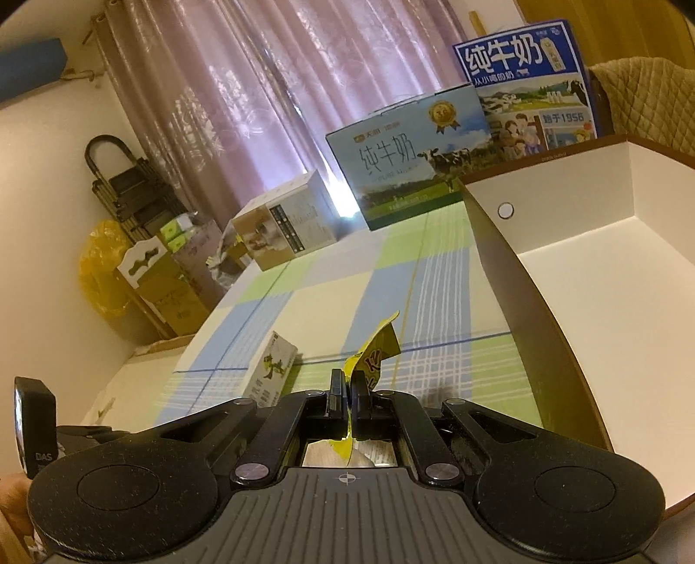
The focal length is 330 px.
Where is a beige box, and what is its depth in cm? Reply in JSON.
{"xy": [293, 220], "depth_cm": 61.2}
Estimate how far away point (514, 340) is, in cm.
26.7
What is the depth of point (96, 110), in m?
1.343
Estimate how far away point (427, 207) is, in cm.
56.1
